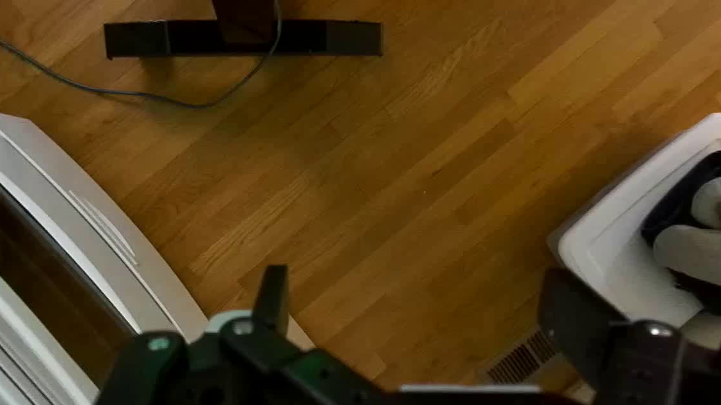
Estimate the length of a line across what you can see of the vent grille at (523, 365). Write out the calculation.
Real size ≈ 9.6 cm
Edges: (511, 350), (532, 376)
Size in the image = √((532 − 511)² + (376 − 350)²) = 33 px
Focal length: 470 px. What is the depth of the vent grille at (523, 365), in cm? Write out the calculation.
Depth = focal length × real size ÷ size in the image = 470 × 9.6 ÷ 33 = 136.7 cm
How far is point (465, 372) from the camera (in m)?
1.27
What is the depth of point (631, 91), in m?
1.23
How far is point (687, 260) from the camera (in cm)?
106.5
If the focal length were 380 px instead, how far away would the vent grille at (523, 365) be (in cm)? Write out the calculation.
Depth = focal length × real size ÷ size in the image = 380 × 9.6 ÷ 33 = 110.5 cm
